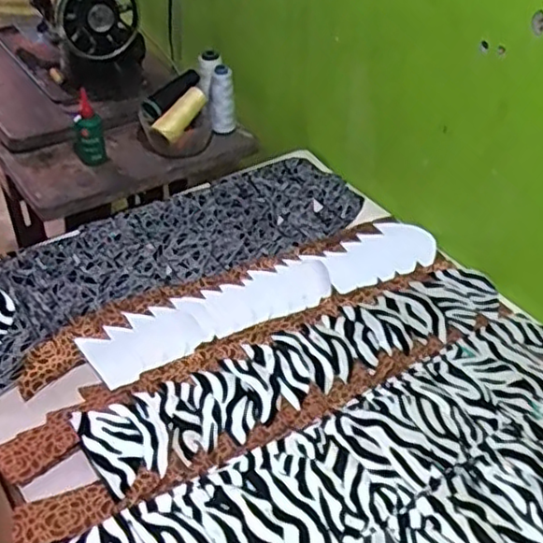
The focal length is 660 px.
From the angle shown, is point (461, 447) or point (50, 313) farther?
point (50, 313)

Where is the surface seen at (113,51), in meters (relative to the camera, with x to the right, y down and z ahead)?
(-0.277, -0.386, 1.164)

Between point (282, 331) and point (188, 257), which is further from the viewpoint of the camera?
point (188, 257)

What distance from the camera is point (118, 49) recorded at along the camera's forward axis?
1.17 m

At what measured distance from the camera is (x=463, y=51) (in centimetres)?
77.8

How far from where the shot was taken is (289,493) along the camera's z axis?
629 mm

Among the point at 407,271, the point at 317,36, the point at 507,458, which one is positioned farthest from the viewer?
the point at 317,36

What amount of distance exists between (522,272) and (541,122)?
18.8 cm

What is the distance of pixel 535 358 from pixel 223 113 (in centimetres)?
65.6

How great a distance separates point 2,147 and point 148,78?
334 millimetres

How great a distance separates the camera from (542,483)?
0.64 metres

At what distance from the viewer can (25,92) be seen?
1312 mm

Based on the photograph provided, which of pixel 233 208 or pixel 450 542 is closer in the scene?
pixel 450 542

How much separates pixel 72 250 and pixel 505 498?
60.5 cm

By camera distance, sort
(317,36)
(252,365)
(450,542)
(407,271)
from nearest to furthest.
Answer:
(450,542) → (252,365) → (407,271) → (317,36)

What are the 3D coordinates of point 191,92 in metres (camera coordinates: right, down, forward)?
(-0.136, -0.302, 1.120)

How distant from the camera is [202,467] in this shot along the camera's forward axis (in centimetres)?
65.6

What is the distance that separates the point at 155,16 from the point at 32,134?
37.2 cm

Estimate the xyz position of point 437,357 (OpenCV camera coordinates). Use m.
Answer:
(0.194, 0.100, 0.767)

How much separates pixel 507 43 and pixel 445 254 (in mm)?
292

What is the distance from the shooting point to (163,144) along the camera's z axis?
1.13m

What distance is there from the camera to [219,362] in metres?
0.76

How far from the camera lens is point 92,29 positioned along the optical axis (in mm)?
1120
